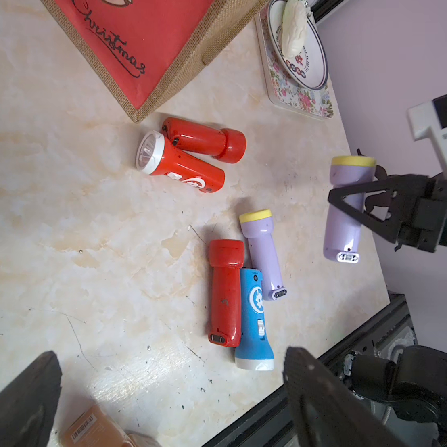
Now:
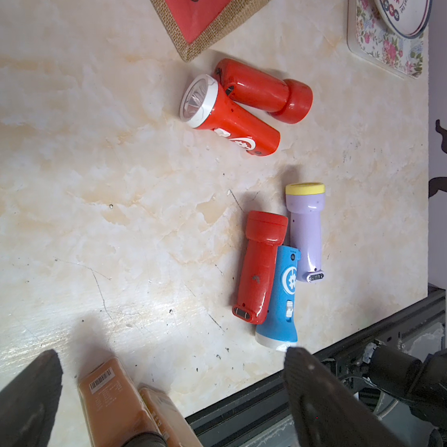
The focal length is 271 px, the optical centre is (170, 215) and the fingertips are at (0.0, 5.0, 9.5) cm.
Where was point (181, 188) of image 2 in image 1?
[145, 228]
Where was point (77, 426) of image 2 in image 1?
out of view
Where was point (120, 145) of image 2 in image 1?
[85, 196]
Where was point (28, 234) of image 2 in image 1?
[1, 287]
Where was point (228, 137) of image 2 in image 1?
[180, 179]
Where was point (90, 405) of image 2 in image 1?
out of view
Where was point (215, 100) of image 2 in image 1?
[163, 149]
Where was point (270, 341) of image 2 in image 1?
[250, 362]
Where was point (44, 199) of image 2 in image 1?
[16, 252]
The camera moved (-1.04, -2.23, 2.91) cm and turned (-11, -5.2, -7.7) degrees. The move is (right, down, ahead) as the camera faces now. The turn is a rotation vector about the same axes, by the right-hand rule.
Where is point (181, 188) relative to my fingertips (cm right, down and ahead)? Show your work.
In image 1: (145, 228)
Lens distortion: small, but non-square pixels can throw off triangulation
Depth ~ 29.6 cm
Right of the camera ~ 1.3 cm
Down from the camera ~ -2.7 cm
Offset = (right, down, depth) - fingertips = (1.3, -2.7, 29.6) - (0.0, 5.0, 9.5) = (1.3, -7.7, 20.1) cm
If I closed now, would that point be between the fingertips? no
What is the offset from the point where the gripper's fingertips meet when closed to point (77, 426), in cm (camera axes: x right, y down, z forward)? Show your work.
In image 1: out of view, so can't triangulate
Depth ~ 25.1 cm
Right of the camera ~ -8.7 cm
Down from the camera ~ 18.4 cm
Offset = (right, down, depth) - fingertips = (-8.7, 18.4, 25.1) - (0.0, 5.0, 9.5) = (-8.7, 13.4, 15.6) cm
If I closed now, would that point be between the fingertips? no
